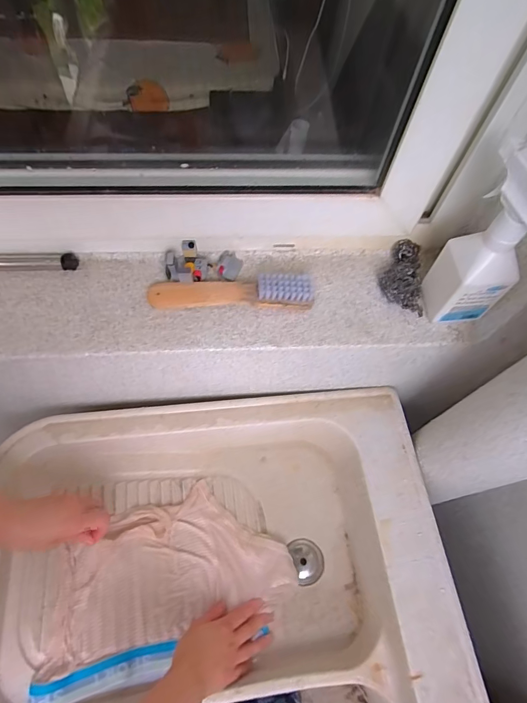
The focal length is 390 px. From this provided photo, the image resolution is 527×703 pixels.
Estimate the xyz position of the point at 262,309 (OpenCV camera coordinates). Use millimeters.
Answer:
(-2, -53, 502)

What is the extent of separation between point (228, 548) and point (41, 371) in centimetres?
36.1

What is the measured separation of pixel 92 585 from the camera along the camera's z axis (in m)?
0.488

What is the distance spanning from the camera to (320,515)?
0.623 meters

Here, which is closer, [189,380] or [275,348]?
[275,348]

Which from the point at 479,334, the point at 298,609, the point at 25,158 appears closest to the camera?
the point at 25,158

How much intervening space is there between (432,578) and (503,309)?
34.1 centimetres

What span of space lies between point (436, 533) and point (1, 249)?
65.9 cm

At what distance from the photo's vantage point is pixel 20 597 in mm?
465

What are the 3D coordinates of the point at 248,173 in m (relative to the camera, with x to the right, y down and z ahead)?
(-0.018, -0.203, 0.461)

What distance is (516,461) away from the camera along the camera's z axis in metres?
0.402

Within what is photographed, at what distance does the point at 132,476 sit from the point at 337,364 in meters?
0.347

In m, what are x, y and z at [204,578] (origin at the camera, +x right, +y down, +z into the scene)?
(-0.084, 0.323, 0.540)

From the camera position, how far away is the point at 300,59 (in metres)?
1.320

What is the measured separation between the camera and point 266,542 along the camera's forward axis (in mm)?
581

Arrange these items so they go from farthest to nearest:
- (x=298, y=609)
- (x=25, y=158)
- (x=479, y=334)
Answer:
(x=298, y=609)
(x=479, y=334)
(x=25, y=158)

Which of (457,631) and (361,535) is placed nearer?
(457,631)

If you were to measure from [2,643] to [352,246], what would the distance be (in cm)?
66.0

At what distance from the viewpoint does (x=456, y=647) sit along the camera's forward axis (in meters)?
0.455

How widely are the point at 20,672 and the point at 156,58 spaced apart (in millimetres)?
1648

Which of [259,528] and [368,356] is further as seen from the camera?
[259,528]

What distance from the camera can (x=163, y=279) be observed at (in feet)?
1.668

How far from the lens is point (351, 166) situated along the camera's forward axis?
477mm
